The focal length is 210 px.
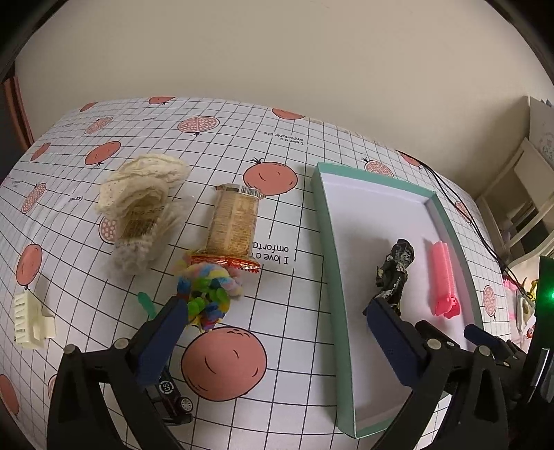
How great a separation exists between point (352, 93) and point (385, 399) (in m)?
0.526

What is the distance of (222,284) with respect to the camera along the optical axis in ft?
0.465

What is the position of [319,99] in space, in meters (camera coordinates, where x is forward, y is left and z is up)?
(0.392, -0.096, 0.307)

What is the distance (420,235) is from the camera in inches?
10.39

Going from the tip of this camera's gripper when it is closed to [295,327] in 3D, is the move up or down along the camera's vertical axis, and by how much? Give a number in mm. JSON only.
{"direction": "down", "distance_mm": 43}

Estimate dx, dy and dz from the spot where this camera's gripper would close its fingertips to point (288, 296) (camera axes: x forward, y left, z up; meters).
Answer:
(0.059, -0.012, -0.018)

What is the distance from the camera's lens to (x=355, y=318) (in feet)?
0.607

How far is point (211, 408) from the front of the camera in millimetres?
124

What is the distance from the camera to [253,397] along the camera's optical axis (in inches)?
5.35

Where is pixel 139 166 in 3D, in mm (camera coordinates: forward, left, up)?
(177, 141, 74)

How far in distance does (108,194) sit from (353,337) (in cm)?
28.6

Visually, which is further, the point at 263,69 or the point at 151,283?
the point at 263,69

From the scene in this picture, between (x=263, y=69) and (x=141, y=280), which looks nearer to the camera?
(x=141, y=280)

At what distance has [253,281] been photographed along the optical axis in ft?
0.627

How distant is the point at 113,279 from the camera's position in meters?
0.160

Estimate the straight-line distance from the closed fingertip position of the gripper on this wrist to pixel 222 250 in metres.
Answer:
0.061

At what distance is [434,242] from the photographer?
0.869 ft

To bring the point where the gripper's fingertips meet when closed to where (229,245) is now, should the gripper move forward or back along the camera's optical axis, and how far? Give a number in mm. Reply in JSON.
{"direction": "forward", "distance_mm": 38}

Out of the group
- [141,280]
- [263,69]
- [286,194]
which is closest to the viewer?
[141,280]

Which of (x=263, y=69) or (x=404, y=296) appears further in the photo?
(x=263, y=69)

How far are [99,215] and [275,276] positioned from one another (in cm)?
22.2

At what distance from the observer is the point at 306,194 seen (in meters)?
0.263

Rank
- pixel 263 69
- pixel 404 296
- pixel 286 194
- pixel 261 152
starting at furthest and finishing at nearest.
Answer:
1. pixel 263 69
2. pixel 261 152
3. pixel 286 194
4. pixel 404 296

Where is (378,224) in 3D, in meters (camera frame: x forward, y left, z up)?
(0.256, -0.134, 0.018)

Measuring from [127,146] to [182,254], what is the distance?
0.777ft

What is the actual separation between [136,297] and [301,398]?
17.0 centimetres

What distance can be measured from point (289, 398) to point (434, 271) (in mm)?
244
